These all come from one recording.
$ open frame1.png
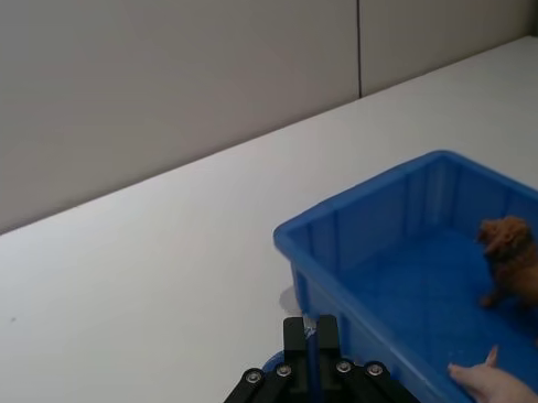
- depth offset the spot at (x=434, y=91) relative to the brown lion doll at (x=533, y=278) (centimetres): 37.3
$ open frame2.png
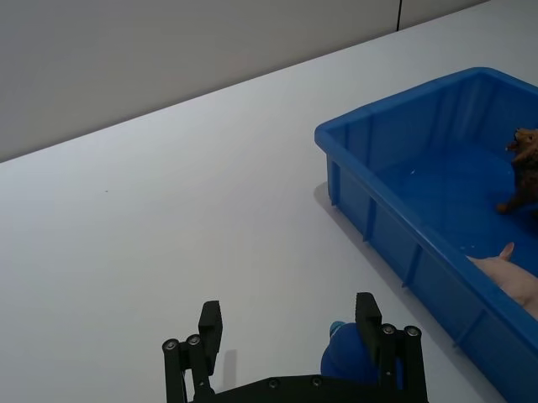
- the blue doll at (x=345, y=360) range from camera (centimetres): 16.4
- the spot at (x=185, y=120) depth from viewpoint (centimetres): 41.2
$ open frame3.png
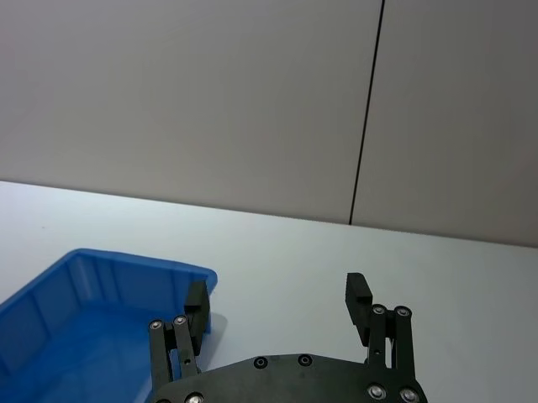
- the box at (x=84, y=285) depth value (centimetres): 38.9
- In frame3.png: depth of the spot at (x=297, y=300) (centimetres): 41.8
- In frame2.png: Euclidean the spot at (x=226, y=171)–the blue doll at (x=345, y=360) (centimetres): 21.9
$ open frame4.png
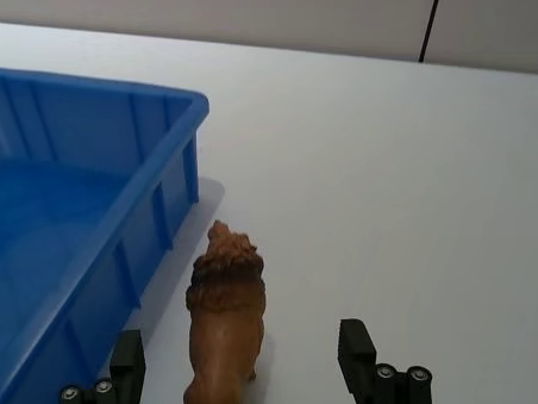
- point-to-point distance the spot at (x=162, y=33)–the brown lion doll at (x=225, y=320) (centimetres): 45.7
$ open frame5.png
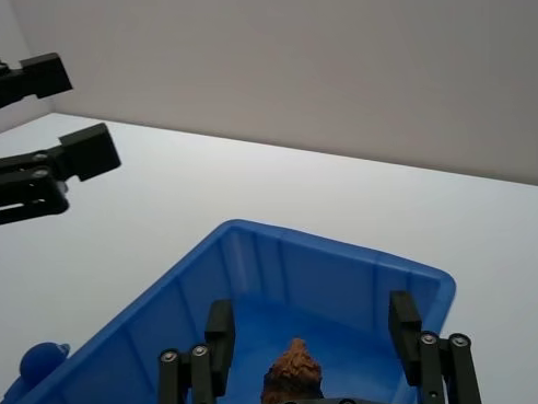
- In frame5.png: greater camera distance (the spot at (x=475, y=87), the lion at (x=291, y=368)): spot at (x=475, y=87)
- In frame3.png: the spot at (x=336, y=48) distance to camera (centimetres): 47.1
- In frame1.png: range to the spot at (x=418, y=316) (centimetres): 30.8
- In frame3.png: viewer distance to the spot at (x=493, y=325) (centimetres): 38.3
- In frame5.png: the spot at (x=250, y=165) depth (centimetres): 57.1
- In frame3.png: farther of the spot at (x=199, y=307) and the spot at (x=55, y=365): spot at (x=55, y=365)
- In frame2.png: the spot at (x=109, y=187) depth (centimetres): 33.4
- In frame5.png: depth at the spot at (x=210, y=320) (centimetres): 15.7
